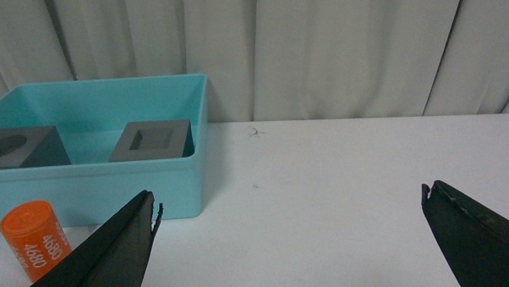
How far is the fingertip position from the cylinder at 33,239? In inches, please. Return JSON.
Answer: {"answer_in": 12.6}
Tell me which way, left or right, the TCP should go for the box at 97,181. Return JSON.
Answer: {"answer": "left"}
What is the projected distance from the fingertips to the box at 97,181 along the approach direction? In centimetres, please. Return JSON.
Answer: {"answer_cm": 21.5}
